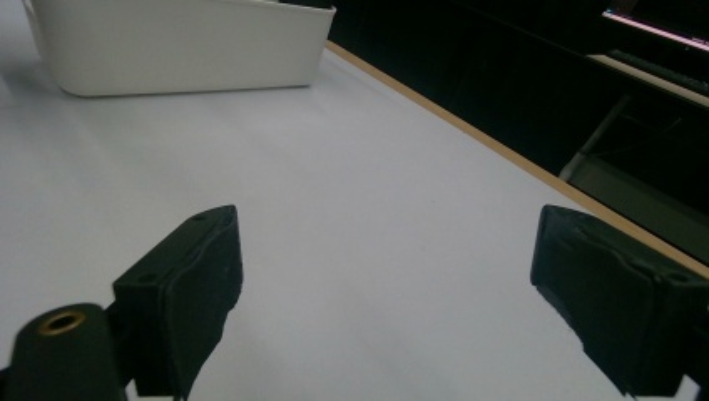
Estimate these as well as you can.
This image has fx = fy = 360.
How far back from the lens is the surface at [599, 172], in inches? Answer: 60.2 inches
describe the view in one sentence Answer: Two dark gripper fingers are open over a mostly empty white surface, with a white container at the upper left and a dark area beyond the edge on the right.
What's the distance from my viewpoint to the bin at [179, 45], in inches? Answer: 12.7 inches
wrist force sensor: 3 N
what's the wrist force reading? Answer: 3 N
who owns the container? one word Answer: Unknown
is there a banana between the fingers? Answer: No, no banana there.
